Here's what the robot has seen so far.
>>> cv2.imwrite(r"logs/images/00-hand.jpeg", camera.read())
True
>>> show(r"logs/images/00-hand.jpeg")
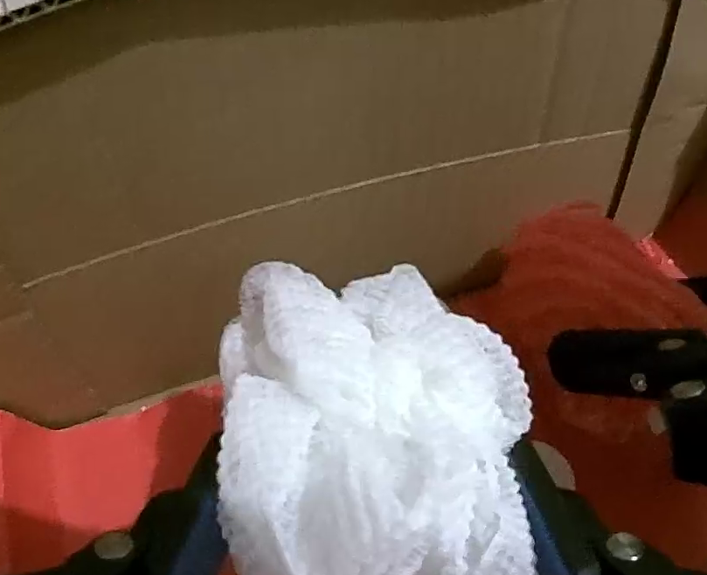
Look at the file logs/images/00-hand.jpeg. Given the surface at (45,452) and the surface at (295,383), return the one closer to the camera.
the surface at (295,383)
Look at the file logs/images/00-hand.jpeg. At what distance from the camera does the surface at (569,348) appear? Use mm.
143 mm
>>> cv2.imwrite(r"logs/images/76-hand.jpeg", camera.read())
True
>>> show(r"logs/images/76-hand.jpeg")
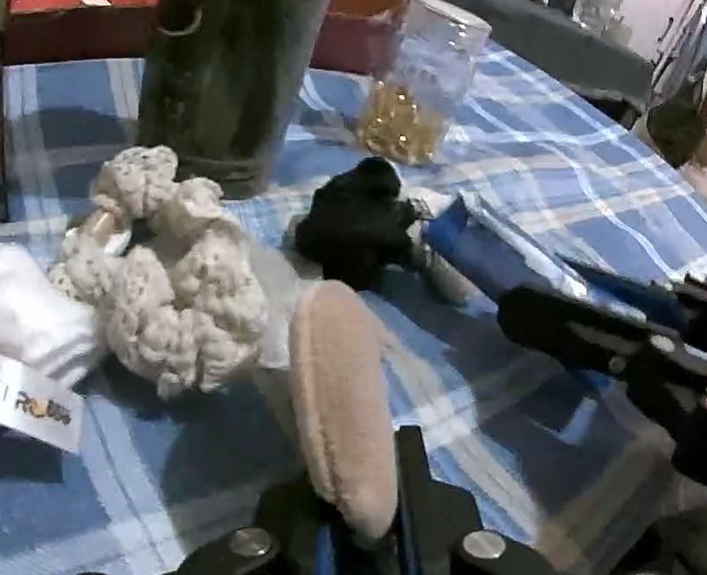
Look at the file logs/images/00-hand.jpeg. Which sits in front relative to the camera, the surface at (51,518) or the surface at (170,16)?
the surface at (170,16)
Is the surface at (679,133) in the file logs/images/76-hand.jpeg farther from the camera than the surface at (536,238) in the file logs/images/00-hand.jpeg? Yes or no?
yes
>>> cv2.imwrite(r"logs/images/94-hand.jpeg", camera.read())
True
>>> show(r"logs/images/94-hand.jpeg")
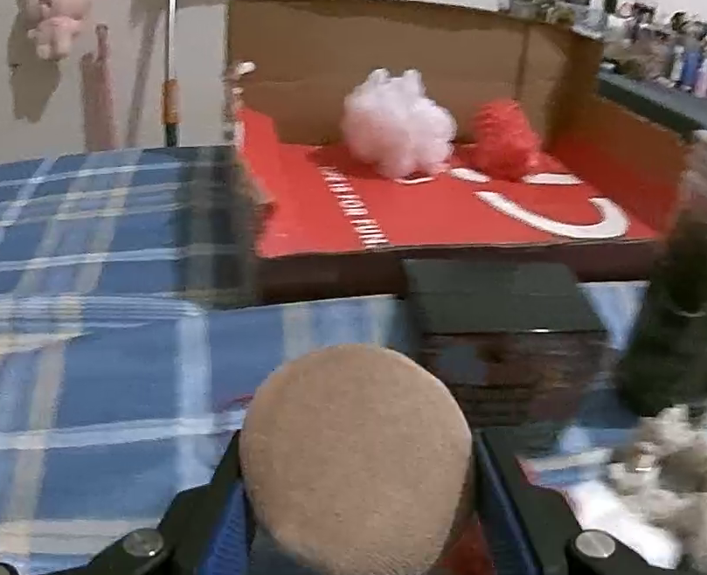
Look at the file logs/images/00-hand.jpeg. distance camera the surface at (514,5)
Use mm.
121 mm
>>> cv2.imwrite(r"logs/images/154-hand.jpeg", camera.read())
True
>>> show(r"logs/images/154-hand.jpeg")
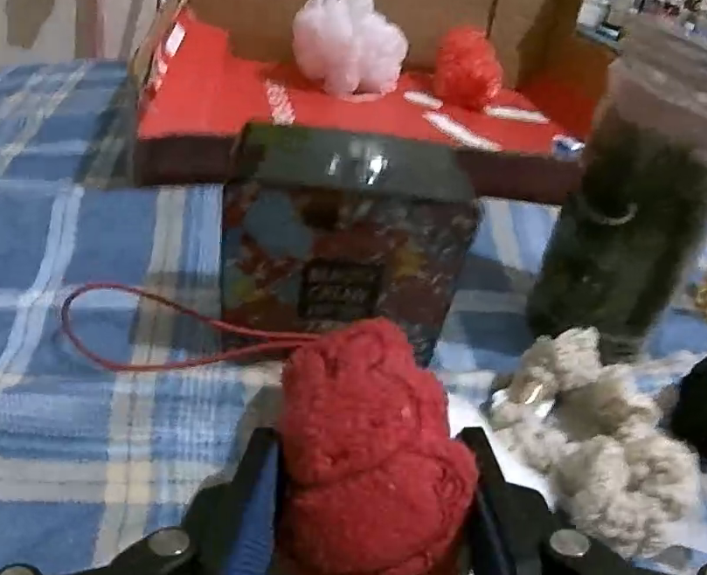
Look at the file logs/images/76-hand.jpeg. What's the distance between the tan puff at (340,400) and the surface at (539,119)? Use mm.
389 mm
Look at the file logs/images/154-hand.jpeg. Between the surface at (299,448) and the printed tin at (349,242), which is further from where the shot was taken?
the printed tin at (349,242)
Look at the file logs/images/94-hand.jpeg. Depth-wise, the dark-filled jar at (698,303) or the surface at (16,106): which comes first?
the dark-filled jar at (698,303)
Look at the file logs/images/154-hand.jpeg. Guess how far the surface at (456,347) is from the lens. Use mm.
191 mm
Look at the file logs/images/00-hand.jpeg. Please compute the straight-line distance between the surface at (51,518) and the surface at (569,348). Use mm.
171 mm
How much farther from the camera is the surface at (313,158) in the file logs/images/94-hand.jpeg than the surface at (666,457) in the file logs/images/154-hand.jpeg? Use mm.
332 mm
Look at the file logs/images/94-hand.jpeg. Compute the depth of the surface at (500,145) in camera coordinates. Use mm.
441 mm
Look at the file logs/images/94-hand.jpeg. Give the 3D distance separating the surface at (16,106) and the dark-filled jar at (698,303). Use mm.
1431 mm
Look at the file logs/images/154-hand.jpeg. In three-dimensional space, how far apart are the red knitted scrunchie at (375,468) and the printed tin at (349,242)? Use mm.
66 mm
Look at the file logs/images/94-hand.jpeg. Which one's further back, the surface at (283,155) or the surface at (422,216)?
the surface at (283,155)
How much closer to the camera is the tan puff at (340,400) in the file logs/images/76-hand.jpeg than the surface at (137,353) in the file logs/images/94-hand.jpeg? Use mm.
135 mm
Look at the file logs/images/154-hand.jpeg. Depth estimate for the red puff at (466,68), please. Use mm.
404 mm
